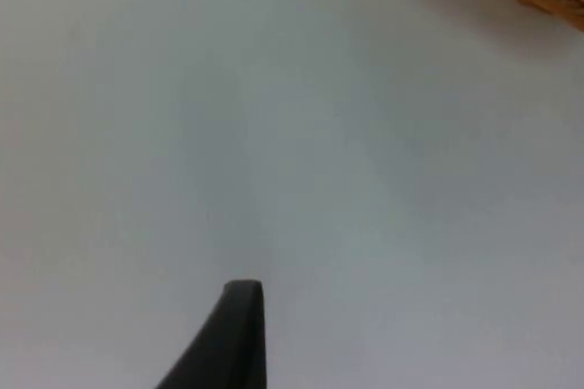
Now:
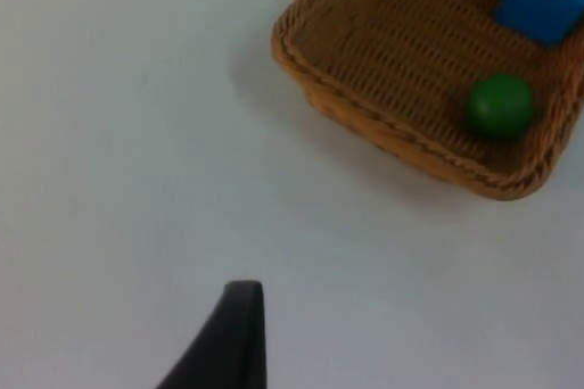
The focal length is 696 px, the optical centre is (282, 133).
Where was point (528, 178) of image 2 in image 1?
out of view
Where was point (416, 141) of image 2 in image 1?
out of view
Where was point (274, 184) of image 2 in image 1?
[322, 9]
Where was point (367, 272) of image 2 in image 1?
[432, 121]
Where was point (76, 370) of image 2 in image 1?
[91, 227]
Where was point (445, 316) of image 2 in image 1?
[523, 175]
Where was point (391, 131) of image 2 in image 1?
out of view
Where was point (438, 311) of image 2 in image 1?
[515, 168]
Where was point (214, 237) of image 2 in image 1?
[248, 74]
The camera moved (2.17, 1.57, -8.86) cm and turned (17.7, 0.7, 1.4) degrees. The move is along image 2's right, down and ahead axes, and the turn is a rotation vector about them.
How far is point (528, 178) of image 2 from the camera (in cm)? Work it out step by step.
In image 1: out of view, so can't triangulate
Depth ≈ 41.4 cm
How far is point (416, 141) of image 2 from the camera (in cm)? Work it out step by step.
In image 1: out of view, so can't triangulate
Depth ≈ 41.5 cm
